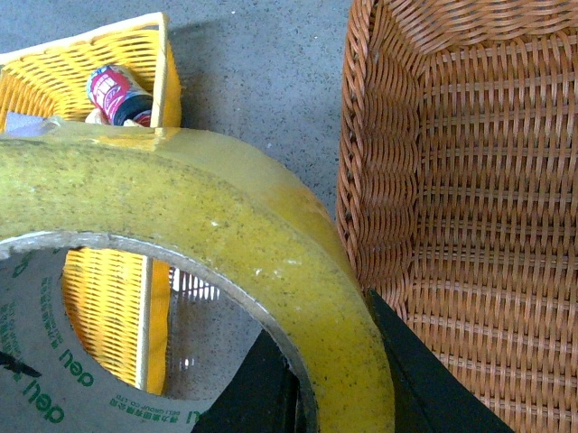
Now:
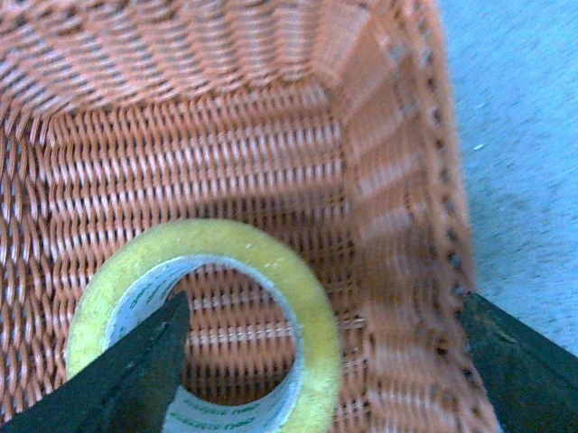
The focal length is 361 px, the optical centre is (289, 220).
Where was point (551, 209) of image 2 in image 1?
out of view
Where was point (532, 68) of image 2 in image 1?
out of view
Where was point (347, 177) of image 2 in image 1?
out of view
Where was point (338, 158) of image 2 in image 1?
out of view
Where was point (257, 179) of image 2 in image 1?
out of view
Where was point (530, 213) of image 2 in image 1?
out of view
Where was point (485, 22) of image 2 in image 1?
out of view
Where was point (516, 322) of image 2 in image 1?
on the gripper
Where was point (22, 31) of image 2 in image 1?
out of view
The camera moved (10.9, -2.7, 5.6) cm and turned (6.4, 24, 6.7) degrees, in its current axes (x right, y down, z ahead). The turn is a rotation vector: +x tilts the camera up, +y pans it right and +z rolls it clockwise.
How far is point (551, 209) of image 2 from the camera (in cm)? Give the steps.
Match in image 1: out of view, so can't triangulate
Depth ≈ 19.5 cm
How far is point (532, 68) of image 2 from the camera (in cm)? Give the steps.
Match in image 1: out of view, so can't triangulate
Depth ≈ 20.4 cm
